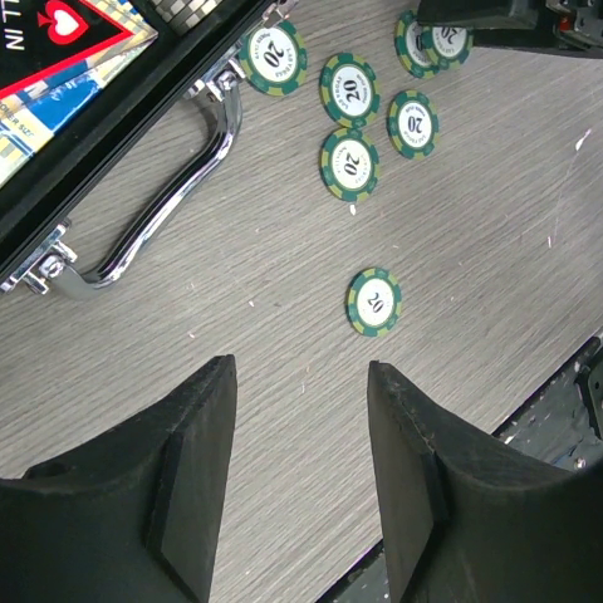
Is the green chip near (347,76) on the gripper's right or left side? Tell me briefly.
Confirmed: right.
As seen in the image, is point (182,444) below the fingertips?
Yep.
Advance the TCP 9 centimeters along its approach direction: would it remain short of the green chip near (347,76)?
Yep.
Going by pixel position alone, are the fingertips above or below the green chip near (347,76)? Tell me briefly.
In the image, the fingertips are below the green chip near (347,76).
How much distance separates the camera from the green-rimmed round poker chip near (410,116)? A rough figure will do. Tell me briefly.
Around 32 centimeters.
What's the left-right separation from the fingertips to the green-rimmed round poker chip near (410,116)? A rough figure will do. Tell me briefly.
Maybe 6 centimeters to the right.
